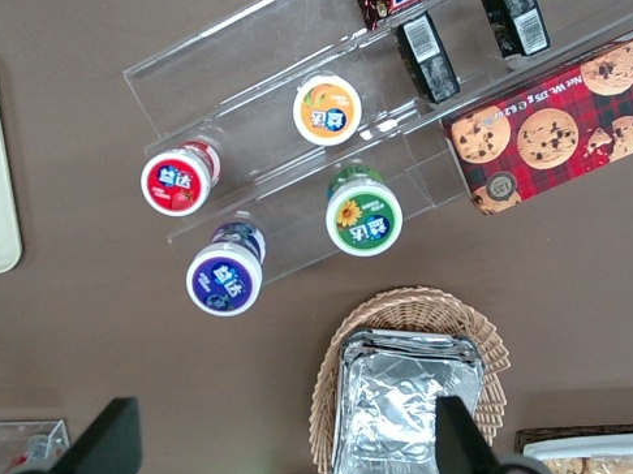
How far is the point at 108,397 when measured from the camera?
2.269 ft

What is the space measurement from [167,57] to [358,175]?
258mm

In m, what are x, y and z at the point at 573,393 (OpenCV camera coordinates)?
(0.326, 0.199, 0.659)

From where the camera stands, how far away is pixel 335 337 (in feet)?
1.981

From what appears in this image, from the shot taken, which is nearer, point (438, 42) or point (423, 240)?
point (438, 42)

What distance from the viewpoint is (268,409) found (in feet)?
2.195

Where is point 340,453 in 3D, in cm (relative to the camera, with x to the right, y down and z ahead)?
(2.7, 24.6, 59.3)

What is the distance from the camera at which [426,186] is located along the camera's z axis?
526 mm

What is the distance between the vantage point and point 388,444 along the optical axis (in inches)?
23.05

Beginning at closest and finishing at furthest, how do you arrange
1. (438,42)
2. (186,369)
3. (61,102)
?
1. (438,42)
2. (61,102)
3. (186,369)

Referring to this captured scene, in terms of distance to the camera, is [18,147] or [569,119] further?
[18,147]

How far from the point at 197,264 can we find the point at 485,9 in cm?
34.9

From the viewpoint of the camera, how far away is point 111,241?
0.599 meters

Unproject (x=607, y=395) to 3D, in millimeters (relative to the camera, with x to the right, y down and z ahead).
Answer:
(369, 201, 659)

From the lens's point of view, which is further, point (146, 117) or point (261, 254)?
point (146, 117)

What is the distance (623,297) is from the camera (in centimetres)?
61.7

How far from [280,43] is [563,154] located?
29.2 cm

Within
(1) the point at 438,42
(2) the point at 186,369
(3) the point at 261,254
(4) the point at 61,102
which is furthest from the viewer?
(2) the point at 186,369

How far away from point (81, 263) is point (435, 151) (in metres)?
0.421

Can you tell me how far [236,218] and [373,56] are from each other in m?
0.219

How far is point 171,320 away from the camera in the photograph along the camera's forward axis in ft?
2.066

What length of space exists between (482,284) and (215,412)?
372mm

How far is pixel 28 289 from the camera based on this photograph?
0.623 m
